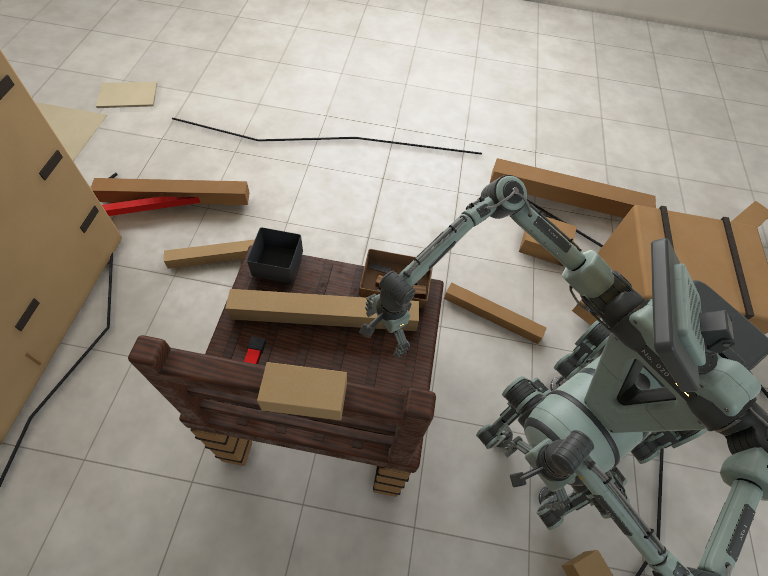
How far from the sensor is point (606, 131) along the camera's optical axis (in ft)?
9.34

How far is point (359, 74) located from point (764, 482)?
9.167ft

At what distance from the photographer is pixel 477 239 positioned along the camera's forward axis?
93.02 inches

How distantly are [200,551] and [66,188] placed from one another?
4.564 feet

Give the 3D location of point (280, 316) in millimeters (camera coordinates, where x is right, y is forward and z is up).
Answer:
(-314, 1464, -86)

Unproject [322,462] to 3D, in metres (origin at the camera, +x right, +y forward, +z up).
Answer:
(-0.226, 1.774, -0.641)

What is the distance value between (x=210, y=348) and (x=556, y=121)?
240.0 centimetres

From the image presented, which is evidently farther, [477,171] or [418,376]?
[477,171]

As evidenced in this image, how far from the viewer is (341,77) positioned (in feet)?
9.66

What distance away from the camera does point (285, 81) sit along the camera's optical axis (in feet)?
9.48

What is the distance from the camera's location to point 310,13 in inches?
129.12

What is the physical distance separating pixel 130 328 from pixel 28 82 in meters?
1.80

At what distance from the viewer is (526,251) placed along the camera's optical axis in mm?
2315

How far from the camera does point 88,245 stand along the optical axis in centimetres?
199.3

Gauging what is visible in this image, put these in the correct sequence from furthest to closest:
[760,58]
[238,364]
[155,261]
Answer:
[760,58]
[155,261]
[238,364]

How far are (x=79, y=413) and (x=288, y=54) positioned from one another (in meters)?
2.35

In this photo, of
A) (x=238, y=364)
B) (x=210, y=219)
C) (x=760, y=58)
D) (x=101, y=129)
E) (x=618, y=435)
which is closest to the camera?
(x=238, y=364)

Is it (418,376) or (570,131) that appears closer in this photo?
(418,376)

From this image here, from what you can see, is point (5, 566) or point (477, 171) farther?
point (477, 171)

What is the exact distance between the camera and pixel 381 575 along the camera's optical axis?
1.60 m

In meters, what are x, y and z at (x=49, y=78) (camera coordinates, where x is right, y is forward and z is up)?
(-1.915, 2.764, 1.199)

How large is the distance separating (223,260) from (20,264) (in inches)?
29.33

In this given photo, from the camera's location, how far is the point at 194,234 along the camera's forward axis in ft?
7.43
